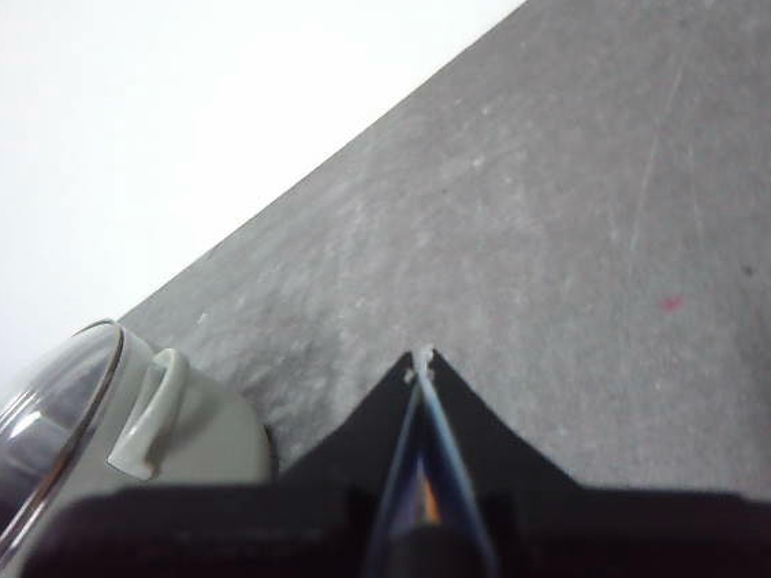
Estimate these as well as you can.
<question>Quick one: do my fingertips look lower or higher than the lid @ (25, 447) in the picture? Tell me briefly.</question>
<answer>The fingertips are higher in the picture.</answer>
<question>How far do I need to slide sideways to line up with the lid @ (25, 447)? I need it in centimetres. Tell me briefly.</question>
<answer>Taken left-right from the claw, the lid @ (25, 447) is located 28.5 centimetres to the left.</answer>
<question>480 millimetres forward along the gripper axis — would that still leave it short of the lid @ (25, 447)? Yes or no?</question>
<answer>No</answer>
